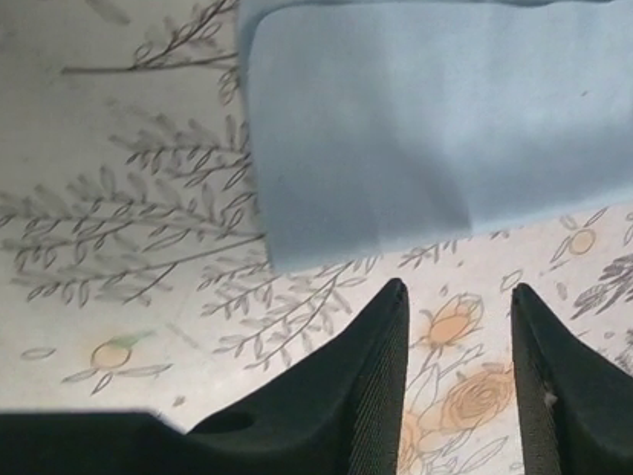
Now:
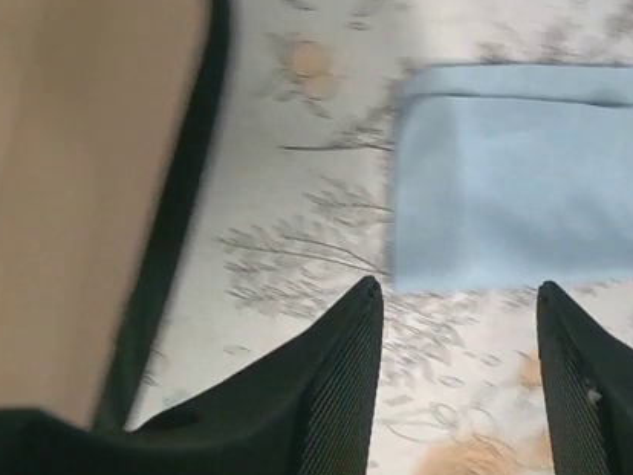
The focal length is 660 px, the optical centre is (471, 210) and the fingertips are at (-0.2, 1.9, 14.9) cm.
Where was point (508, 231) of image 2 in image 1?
[412, 174]
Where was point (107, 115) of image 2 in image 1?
out of view
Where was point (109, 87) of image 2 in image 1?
out of view
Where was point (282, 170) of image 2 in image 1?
[65, 104]
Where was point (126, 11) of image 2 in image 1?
out of view
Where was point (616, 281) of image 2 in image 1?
[539, 221]
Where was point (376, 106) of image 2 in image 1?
[201, 3]
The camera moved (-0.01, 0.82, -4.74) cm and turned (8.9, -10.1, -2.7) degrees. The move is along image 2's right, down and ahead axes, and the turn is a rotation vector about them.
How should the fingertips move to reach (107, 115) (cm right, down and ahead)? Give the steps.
Same point in image 1: out of view, so can't triangulate
Depth ≈ 15.0 cm
Right of the camera = (x - centre x) × depth / focal length = (107 - 471) × 15.0 / 660 = -8.3 cm
Down from the camera = (y - centre y) × depth / focal length = (115 - 210) × 15.0 / 660 = -2.2 cm
Offset = (right, down, depth) - fingertips = (-8.3, -2.2, 15.0) - (-0.2, 1.9, 14.9) = (-8.1, -4.1, 0.1) cm
Between the fingers? no
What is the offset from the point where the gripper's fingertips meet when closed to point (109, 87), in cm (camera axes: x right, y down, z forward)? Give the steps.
Same point in image 1: out of view, so can't triangulate
Depth ≈ 14.8 cm
Right of the camera = (x - centre x) × depth / focal length = (109 - 471) × 14.8 / 660 = -8.1 cm
Down from the camera = (y - centre y) × depth / focal length = (87 - 210) × 14.8 / 660 = -2.8 cm
Offset = (right, down, depth) - fingertips = (-8.1, -2.8, 14.8) - (-0.2, 1.9, 14.9) = (-7.9, -4.7, -0.1) cm
Between the fingers? no
